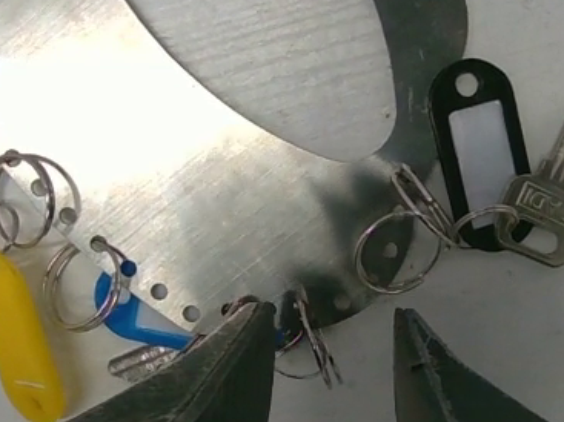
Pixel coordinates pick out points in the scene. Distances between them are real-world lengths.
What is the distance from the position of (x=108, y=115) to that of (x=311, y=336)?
75mm

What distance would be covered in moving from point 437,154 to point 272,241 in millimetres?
47

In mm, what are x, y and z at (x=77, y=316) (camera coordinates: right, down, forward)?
(-53, 28, 178)

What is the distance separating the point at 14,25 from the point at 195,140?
51 mm

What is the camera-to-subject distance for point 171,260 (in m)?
0.174

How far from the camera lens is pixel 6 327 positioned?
6.77 inches

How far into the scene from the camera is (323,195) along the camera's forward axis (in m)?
0.169

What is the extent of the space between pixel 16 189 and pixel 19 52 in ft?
0.110

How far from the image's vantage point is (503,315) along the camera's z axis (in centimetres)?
16.9

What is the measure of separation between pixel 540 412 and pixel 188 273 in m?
0.101

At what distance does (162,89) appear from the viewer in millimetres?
170

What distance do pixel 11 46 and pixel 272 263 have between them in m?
0.083

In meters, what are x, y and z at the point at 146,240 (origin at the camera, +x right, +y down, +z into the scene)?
(-0.034, 0.008, 0.174)

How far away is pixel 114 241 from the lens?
0.175 meters

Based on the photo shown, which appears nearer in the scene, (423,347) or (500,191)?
(423,347)

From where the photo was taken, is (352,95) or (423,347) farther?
(352,95)

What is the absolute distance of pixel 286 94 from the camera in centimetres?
16.8

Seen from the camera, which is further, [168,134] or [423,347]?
[168,134]

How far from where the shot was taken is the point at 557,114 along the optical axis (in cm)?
16.2

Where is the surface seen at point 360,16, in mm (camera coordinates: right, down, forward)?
(19, -48, 164)

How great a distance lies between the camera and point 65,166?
0.571 ft
